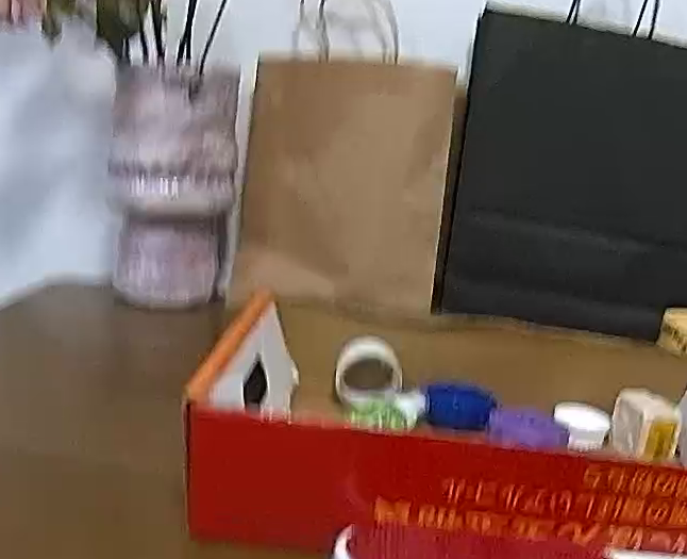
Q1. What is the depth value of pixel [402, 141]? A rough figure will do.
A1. 30in

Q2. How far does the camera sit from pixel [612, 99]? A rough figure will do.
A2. 27in

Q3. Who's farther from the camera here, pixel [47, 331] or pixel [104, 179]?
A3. Pixel [104, 179]

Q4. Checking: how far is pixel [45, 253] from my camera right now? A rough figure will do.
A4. 36in

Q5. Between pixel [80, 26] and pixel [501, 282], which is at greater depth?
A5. Pixel [80, 26]

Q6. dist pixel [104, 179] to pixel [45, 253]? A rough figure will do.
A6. 5in

